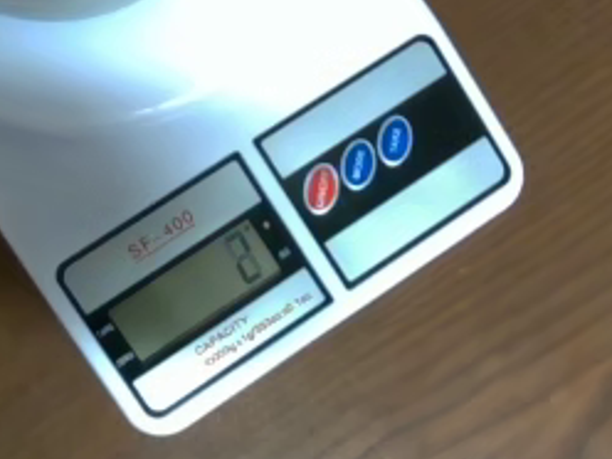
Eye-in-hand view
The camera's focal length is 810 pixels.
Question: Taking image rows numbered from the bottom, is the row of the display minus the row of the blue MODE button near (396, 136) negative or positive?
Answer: negative

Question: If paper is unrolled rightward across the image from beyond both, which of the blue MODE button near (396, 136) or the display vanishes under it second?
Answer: the blue MODE button

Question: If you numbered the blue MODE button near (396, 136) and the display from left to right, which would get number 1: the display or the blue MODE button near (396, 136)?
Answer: the display

